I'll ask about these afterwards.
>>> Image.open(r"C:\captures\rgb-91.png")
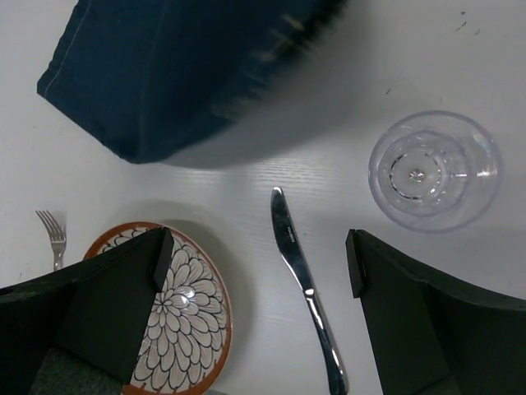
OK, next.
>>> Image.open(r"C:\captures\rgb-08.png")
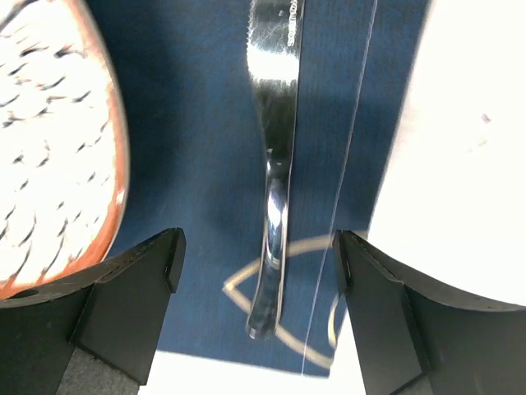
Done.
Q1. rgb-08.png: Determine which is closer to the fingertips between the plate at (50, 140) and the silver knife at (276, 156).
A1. The silver knife

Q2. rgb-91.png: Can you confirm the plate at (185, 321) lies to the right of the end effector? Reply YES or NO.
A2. NO

